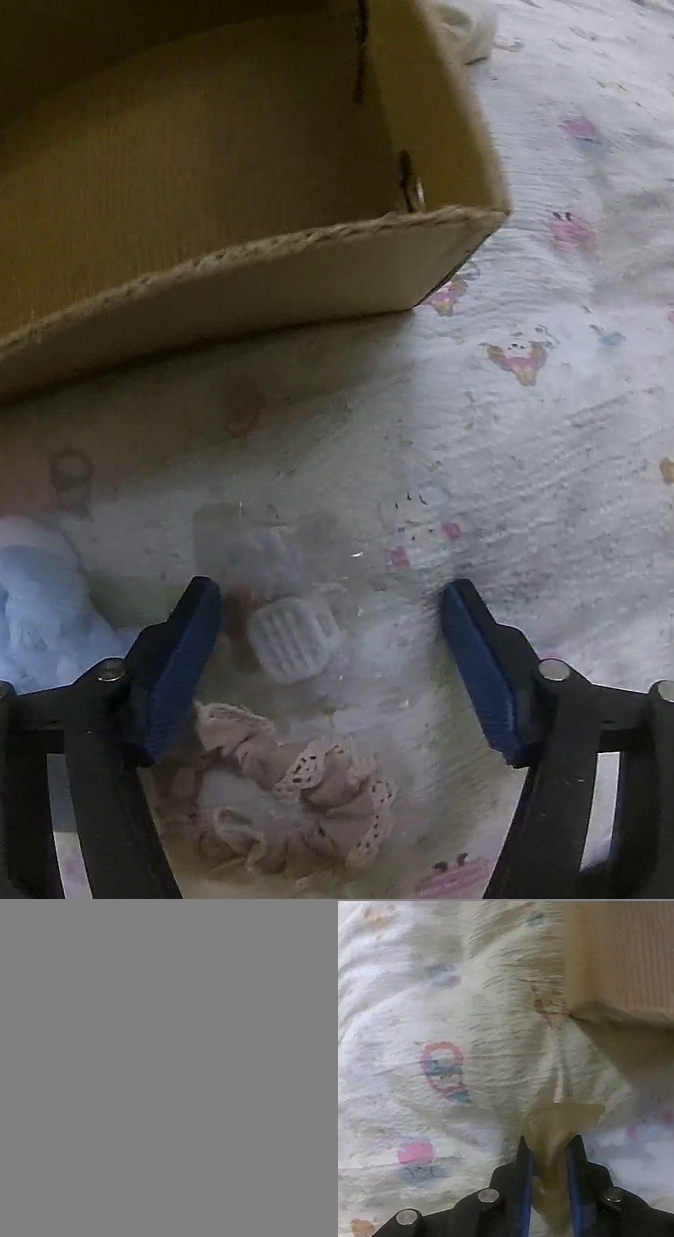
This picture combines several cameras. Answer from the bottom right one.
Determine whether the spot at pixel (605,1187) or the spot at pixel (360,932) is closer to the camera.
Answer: spot at pixel (605,1187)
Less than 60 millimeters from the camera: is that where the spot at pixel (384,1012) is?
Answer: no
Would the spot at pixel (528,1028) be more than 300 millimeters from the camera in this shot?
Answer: no
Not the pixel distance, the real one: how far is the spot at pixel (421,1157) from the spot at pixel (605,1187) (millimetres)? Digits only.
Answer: 86
